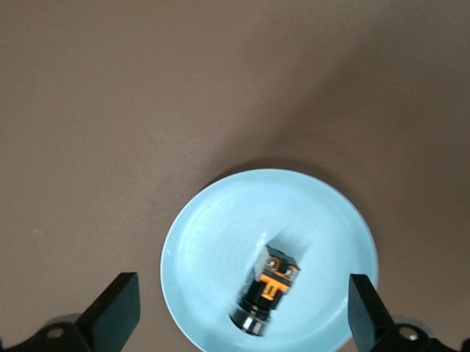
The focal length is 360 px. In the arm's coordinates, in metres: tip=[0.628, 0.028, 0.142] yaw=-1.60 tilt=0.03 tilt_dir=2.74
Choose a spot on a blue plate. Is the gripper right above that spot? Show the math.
Blue plate: at (218, 238)
Spot straight below the gripper: (256, 214)
Gap right in the picture ~ -0.033 m
Gap up in the picture ~ -0.021 m
Picture right, in the arm's axes = (cos(yaw), sin(yaw)) = (cos(-1.60), sin(-1.60)) = (-0.029, -1.000)
Picture up, in the arm's axes = (-sin(yaw), cos(yaw)) = (1.000, -0.029)
Move = gap right * picture right + gap up * picture up = -0.033 * (-0.029, -1.000) + (-0.021) * (1.000, -0.029) = (-0.020, 0.034) m
Goal = tip + move = (0.628, 0.028) + (-0.020, 0.034) = (0.608, 0.062) m
Length of the move = sqrt((-0.020)**2 + 0.034**2) = 0.039 m
Lined up (within 0.02 m)? 0.039 >= 0.02, so no
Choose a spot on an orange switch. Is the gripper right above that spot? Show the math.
Orange switch: at (269, 289)
Spot straight below the gripper: (256, 214)
Gap right in the picture ~ 0.010 m
Gap up in the picture ~ -0.051 m
Picture right, in the arm's axes = (cos(yaw), sin(yaw)) = (cos(-1.60), sin(-1.60)) = (-0.029, -1.000)
Picture up, in the arm's axes = (-sin(yaw), cos(yaw)) = (1.000, -0.029)
Move = gap right * picture right + gap up * picture up = 0.010 * (-0.029, -1.000) + (-0.051) * (1.000, -0.029) = (-0.051, -0.009) m
Goal = tip + move = (0.628, 0.028) + (-0.051, -0.009) = (0.577, 0.019) m
Length of the move = sqrt((-0.051)**2 + (-0.009)**2) = 0.052 m
Lined up (within 0.02 m)? 0.052 >= 0.02, so no
